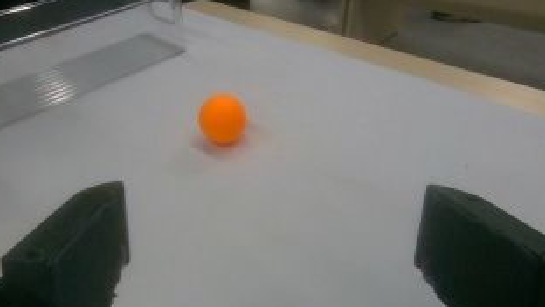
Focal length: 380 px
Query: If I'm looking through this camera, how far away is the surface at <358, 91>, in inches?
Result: about 15.9 inches
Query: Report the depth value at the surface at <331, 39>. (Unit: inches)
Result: about 22.4 inches
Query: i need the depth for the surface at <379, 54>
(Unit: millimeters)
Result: about 526 millimeters
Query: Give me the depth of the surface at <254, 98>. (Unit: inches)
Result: about 15.4 inches
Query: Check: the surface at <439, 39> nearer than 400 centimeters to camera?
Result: yes
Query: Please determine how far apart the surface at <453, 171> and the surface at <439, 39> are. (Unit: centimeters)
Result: about 216.3 centimeters
